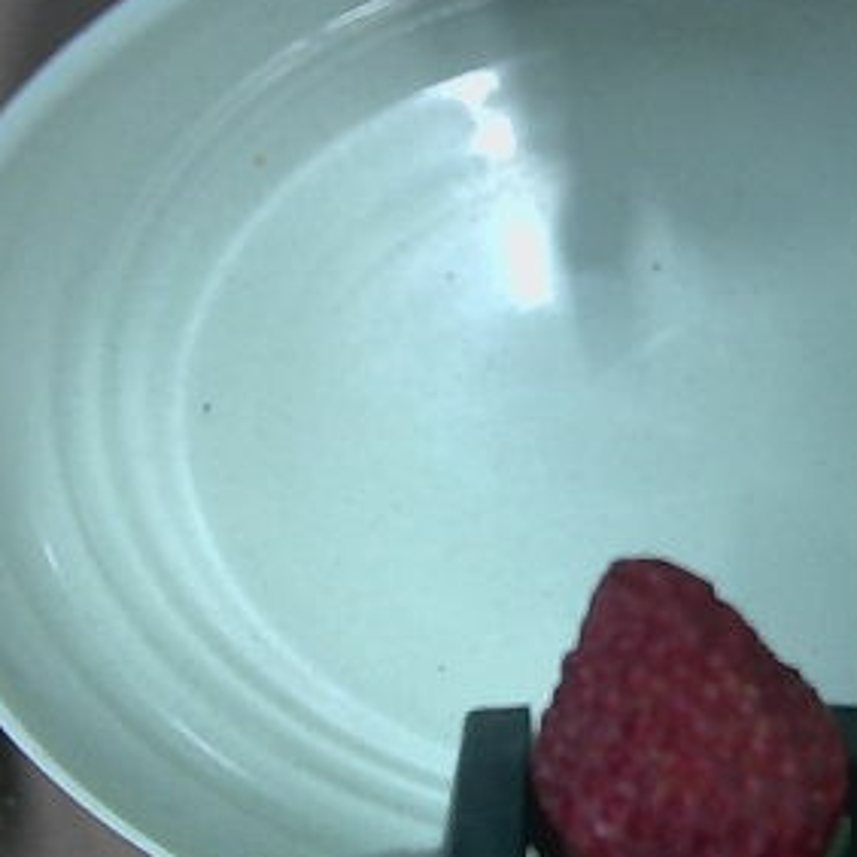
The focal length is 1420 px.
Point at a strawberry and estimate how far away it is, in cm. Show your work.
Position in the image: (691, 773)
Edges: (533, 777), (846, 777)
Span in the image = 846 - 533 = 313 px
Physical span ≈ 2.9 cm
Distance = focal length × physical span / span in the image = 1420 × 2.9 / 313 = 13.2 cm
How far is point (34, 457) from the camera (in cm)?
18.3
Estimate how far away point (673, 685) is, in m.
0.13
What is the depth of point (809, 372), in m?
0.18
